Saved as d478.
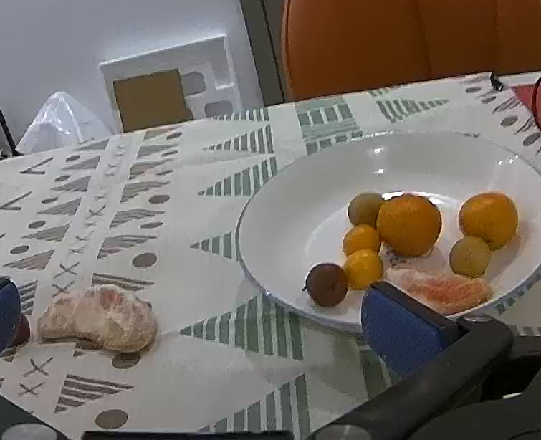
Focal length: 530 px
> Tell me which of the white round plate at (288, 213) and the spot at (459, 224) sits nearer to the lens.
The spot at (459, 224).
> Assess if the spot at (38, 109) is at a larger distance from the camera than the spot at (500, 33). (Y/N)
Y.
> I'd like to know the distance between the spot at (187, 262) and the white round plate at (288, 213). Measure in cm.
~8.1 cm.
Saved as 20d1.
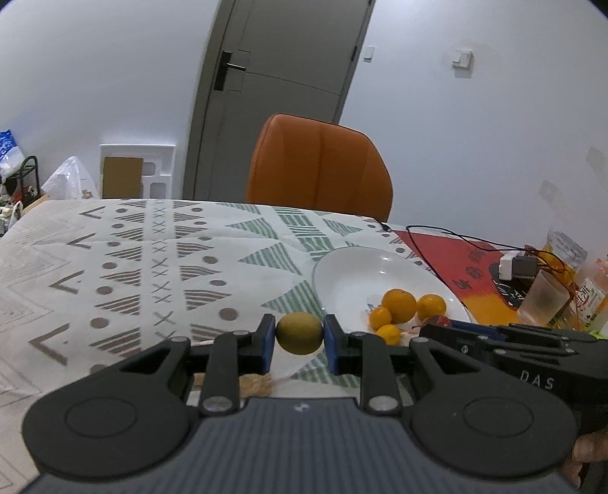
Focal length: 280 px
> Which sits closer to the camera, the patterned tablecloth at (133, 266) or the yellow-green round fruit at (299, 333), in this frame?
The yellow-green round fruit.
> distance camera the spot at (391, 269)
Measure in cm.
~38.1 cm.
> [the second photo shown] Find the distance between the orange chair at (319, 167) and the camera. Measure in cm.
~80.5 cm.
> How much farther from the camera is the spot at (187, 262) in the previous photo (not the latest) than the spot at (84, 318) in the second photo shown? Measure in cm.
18.6 cm.
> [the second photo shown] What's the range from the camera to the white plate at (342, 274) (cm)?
~34.9 cm.
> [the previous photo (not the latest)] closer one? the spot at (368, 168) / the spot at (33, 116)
The spot at (368, 168).
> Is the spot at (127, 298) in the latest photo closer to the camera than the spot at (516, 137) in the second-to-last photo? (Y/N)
Y.
